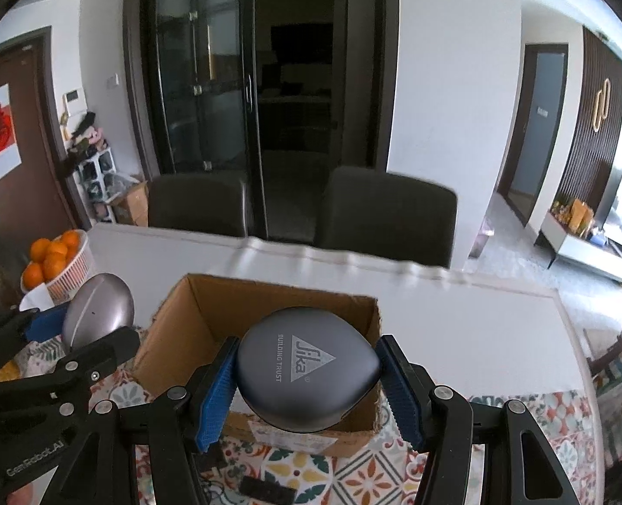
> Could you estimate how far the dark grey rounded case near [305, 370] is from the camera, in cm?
around 8.9 cm
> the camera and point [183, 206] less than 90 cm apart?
yes
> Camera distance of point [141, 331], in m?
around 0.408 m
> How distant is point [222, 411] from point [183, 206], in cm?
around 72.4 cm
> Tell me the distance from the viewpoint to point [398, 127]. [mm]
around 1121 mm
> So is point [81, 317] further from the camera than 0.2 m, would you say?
no
